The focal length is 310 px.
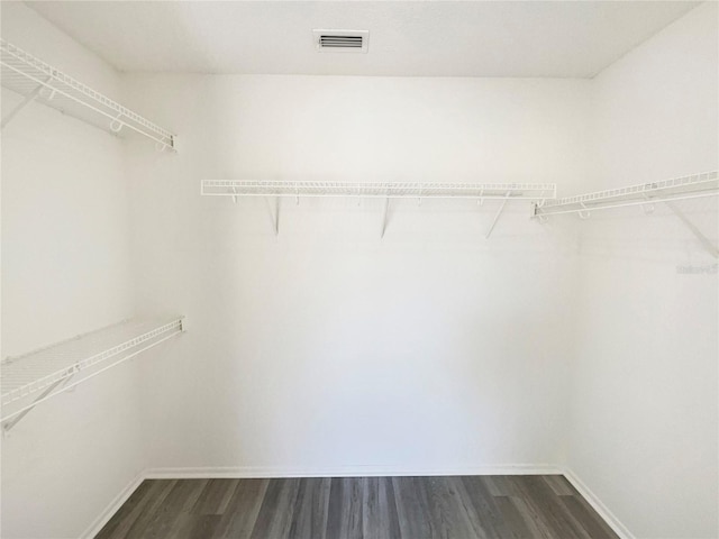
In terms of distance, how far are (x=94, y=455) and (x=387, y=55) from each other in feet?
8.52

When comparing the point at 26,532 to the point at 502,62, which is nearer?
the point at 26,532

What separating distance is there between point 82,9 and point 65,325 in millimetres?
1393

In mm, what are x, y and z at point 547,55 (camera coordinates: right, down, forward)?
(1002, -1140, 1670)

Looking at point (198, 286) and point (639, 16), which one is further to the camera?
point (198, 286)

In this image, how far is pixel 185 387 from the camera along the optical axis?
78.4 inches

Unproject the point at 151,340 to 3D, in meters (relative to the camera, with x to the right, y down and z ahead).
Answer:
(-1.25, 0.43, 1.87)

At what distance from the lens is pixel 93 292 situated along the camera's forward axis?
5.36ft

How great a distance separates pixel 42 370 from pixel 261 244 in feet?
3.61

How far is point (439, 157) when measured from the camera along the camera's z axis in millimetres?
1938

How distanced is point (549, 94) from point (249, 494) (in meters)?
3.04

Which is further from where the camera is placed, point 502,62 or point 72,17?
point 502,62

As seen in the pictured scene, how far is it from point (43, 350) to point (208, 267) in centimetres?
82

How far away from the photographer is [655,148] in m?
1.50

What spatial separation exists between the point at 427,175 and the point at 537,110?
2.57ft

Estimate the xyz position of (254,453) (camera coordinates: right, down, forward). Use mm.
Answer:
(-679, 1187, 2025)

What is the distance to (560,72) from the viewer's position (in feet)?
6.06

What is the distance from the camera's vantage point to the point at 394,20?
1.41m

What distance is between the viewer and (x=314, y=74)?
188cm

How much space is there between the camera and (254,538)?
5.28ft

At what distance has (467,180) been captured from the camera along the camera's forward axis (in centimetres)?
195
